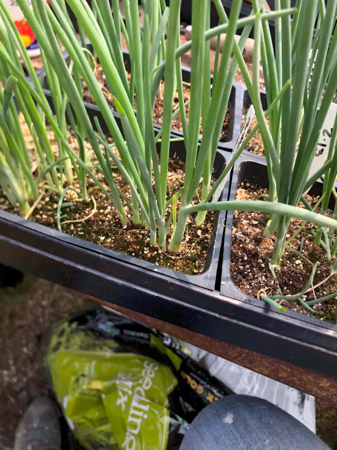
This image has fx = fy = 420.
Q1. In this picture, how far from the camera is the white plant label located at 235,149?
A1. Roughly 33.2 centimeters.

